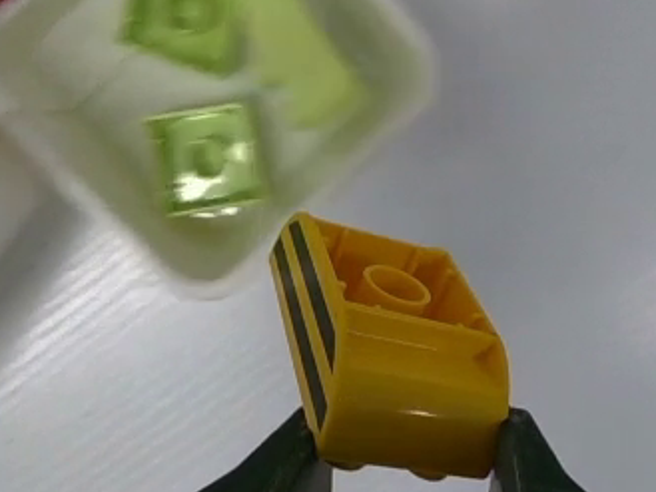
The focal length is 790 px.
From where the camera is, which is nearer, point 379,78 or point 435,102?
point 379,78

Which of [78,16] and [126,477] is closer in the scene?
[78,16]

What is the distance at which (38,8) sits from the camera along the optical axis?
247 mm

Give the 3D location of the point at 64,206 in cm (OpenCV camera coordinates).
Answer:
(-8.8, -1.2, 27.9)

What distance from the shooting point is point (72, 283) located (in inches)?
11.11

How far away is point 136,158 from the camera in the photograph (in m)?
0.272

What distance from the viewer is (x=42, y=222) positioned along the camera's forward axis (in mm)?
279

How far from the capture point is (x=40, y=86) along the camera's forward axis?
267mm

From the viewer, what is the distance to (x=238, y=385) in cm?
28.9

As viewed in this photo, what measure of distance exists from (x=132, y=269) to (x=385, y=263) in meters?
0.145

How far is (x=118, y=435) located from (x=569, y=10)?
0.725 ft

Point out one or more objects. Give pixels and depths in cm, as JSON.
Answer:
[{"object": "yellow brick", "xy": [391, 365], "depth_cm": 12.5}, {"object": "narrow tray", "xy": [405, 56], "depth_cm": 22.3}]

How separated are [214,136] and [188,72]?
0.095 feet

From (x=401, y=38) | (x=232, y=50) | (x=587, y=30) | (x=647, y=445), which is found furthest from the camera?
(x=647, y=445)

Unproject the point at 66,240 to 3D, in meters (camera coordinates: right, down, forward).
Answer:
(-0.088, -0.001, 0.280)

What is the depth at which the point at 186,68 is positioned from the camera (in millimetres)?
272

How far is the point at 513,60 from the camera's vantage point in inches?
10.94

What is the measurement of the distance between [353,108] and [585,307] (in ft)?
0.390
